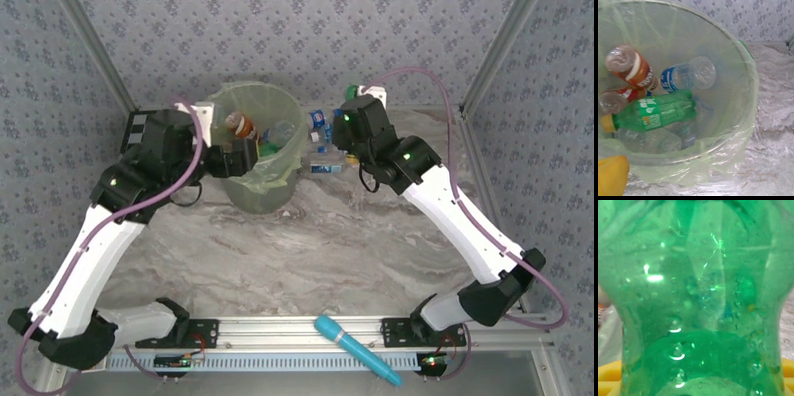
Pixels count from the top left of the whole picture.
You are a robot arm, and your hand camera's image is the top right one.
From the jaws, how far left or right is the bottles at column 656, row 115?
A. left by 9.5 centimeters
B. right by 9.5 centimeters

A

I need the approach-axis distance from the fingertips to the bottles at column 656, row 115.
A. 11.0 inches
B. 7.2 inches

B

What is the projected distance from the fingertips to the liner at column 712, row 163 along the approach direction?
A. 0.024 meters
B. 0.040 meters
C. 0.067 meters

C

